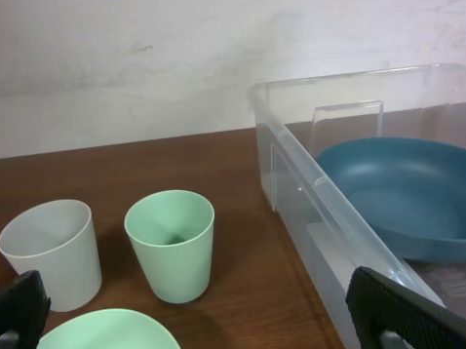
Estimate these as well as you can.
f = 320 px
Q1. Say whether the mint-green cup near (171, 217) is left of the gripper.
A1. yes

Q2. what's the forward distance to the mint-green cup near (171, 217) from the fingertips along the gripper's axis
In millimetres, please.
A2. 193 millimeters

